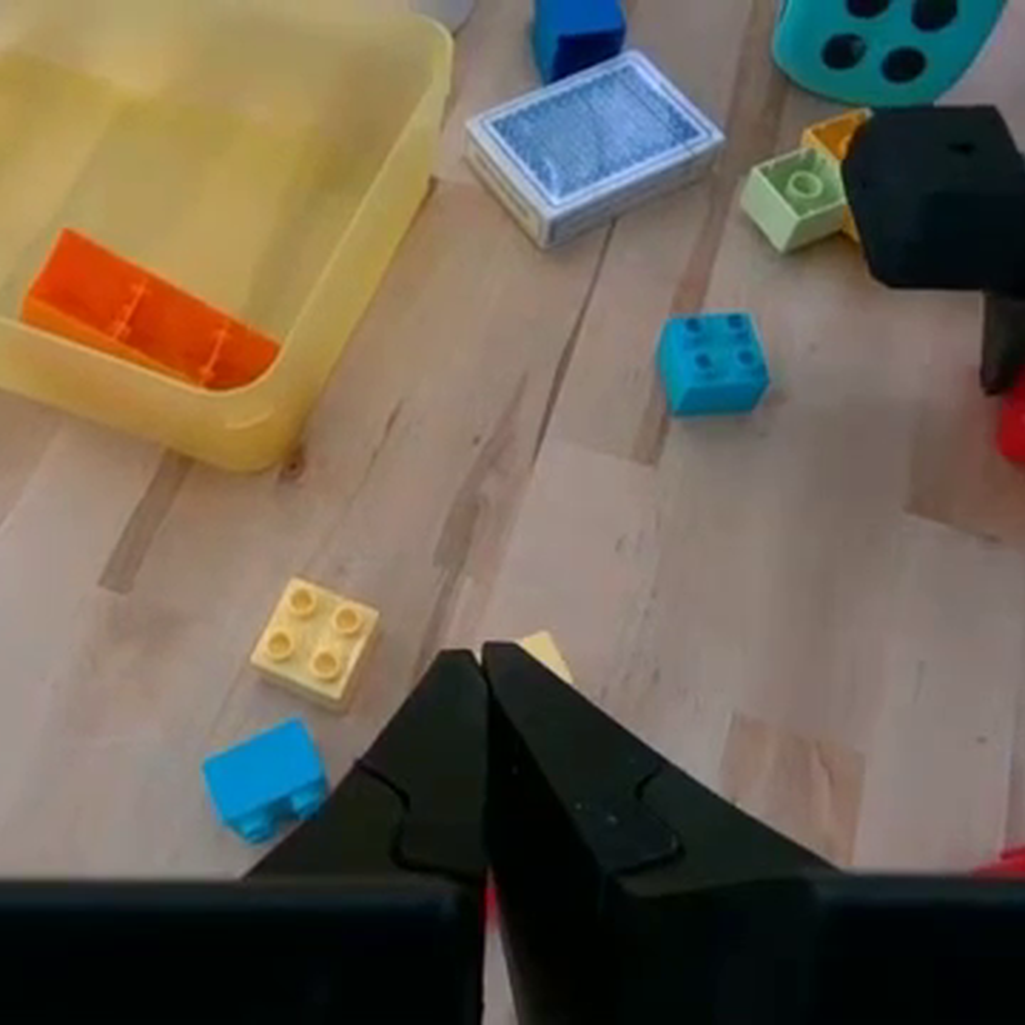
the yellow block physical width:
3 cm
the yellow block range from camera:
30 cm
